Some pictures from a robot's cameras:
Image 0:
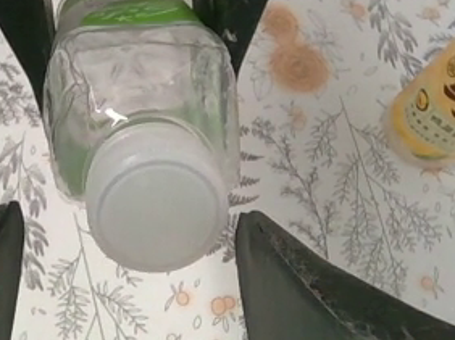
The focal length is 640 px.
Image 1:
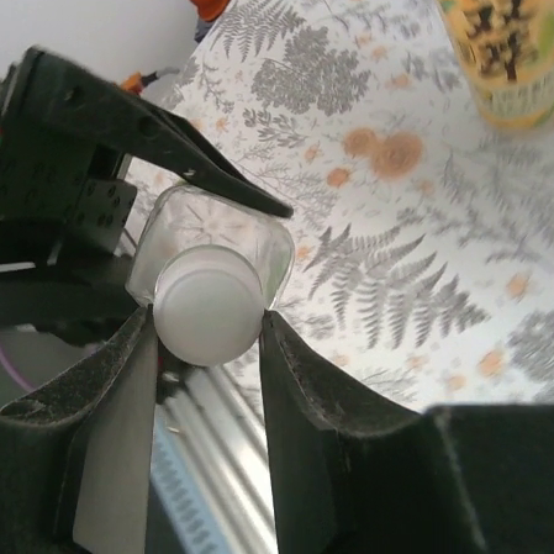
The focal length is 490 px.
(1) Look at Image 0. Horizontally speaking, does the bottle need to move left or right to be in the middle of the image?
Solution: right
